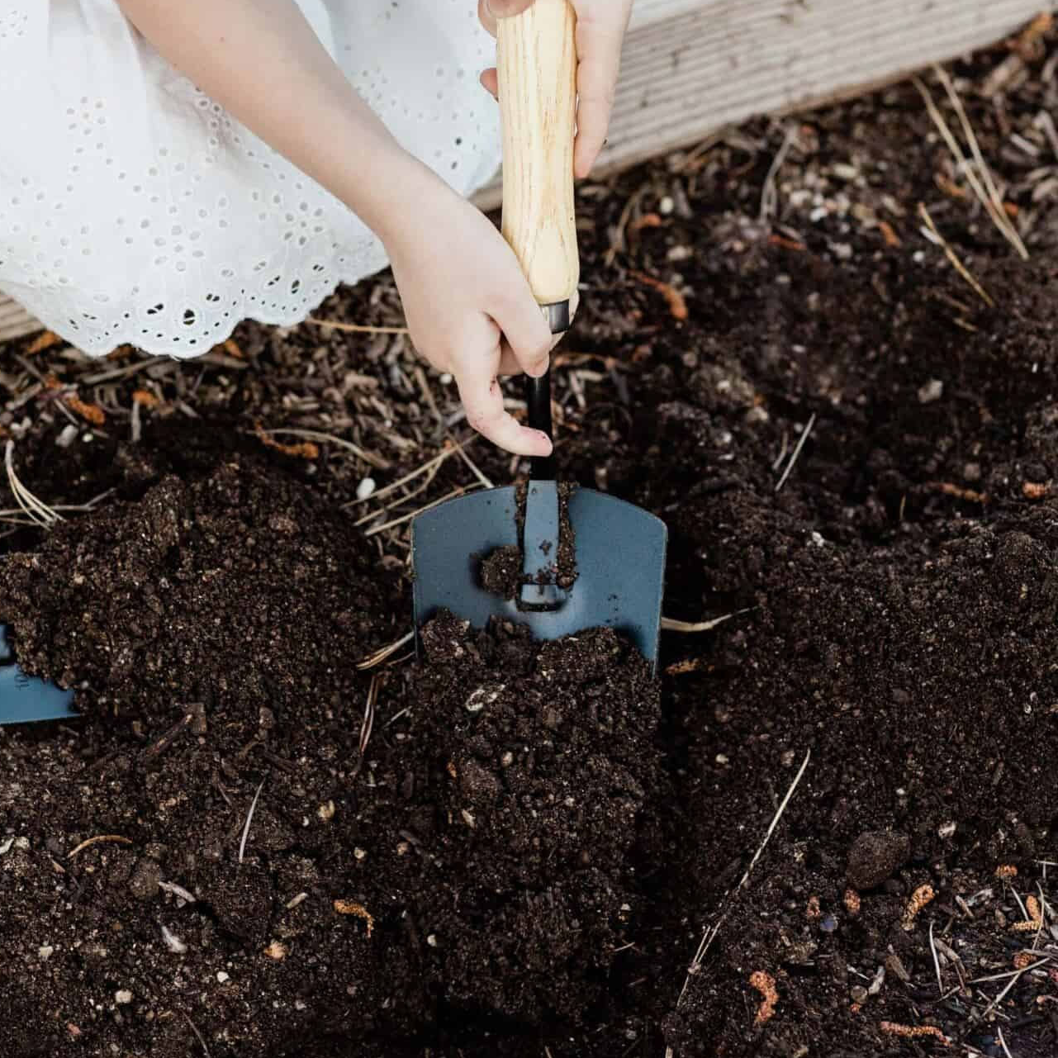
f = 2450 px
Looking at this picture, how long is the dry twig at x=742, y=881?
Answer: I'd guess 9.9 centimetres.
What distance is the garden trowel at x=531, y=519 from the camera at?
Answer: About 90.8 centimetres.
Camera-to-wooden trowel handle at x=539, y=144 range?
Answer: Maybe 82.6 centimetres.
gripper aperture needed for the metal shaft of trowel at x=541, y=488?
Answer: Probably around 1.1 centimetres.
